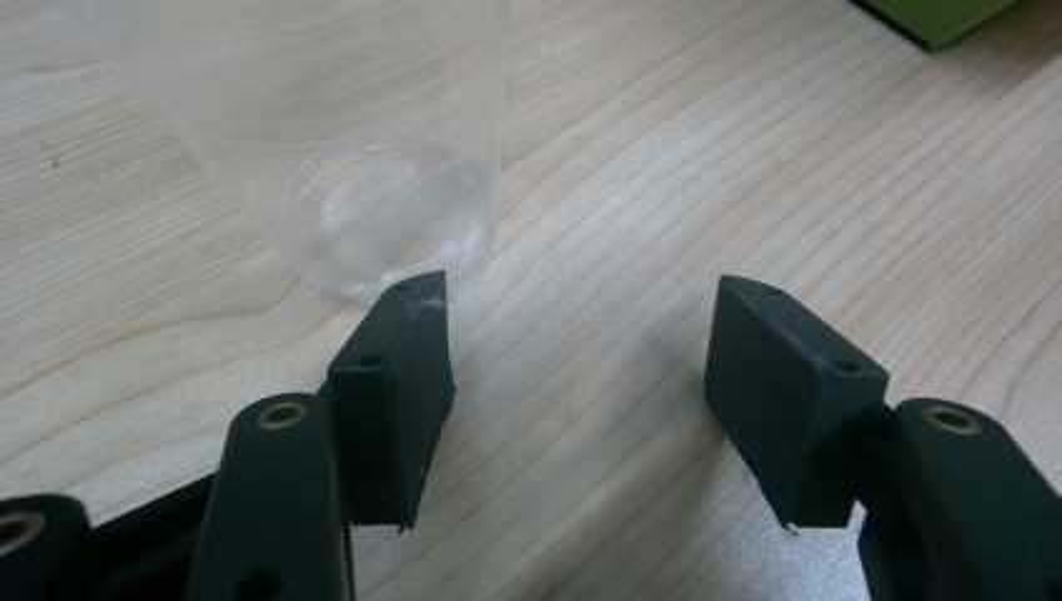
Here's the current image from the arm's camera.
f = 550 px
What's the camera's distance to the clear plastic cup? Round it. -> 14 centimetres
